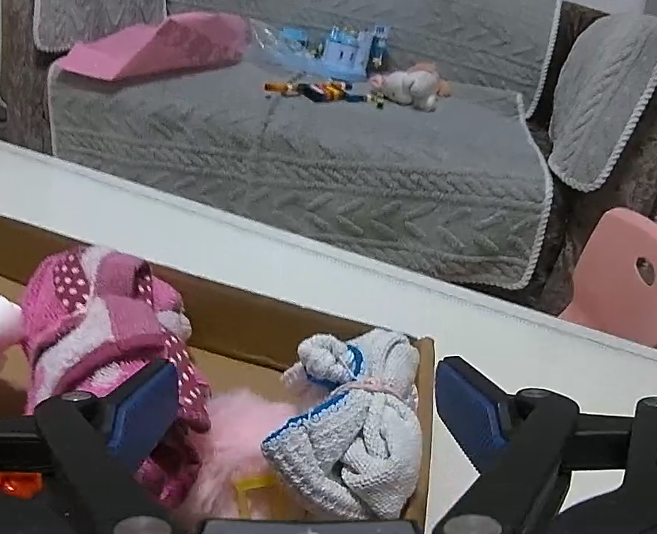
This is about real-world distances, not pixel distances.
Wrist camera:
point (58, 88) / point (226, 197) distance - 498 mm
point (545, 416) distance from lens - 89 mm
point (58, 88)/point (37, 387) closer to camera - point (37, 387)
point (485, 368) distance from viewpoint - 349 mm
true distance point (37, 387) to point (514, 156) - 1020 mm
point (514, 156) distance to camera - 1050 mm
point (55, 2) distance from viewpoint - 1136 mm
